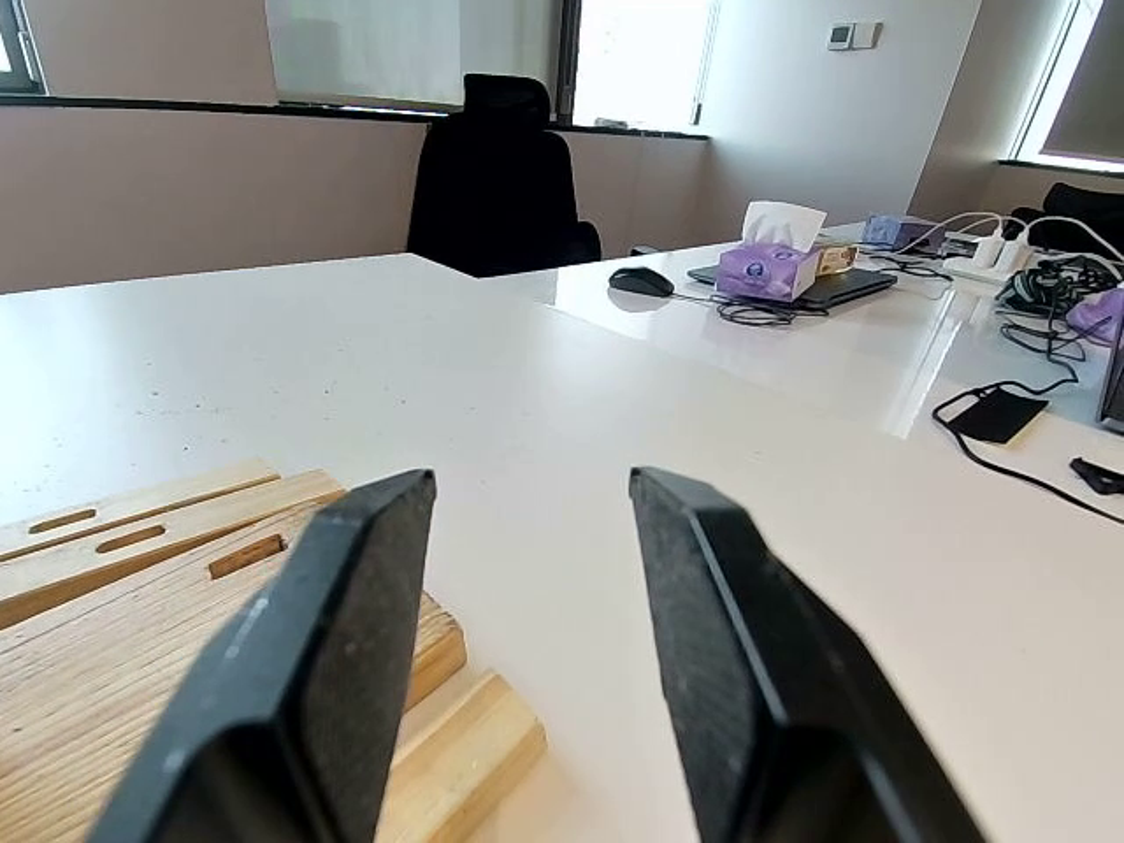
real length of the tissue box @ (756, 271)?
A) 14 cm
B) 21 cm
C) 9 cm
A) 14 cm
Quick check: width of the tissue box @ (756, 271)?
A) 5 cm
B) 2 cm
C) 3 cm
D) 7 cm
D) 7 cm
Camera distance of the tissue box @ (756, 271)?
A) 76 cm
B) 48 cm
A) 76 cm
